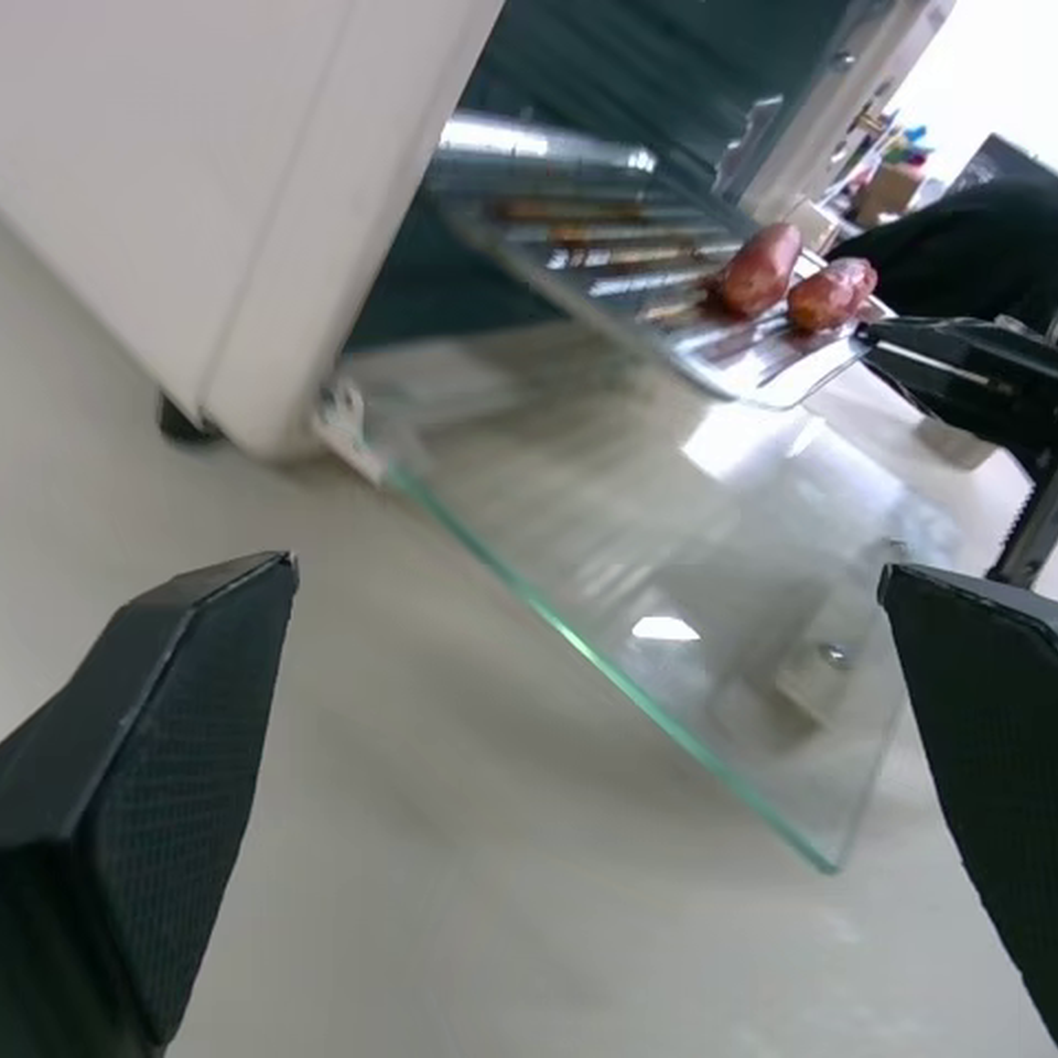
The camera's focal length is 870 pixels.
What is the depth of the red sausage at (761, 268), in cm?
30.9
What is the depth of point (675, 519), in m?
0.342
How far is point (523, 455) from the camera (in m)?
0.322
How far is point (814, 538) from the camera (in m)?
0.379
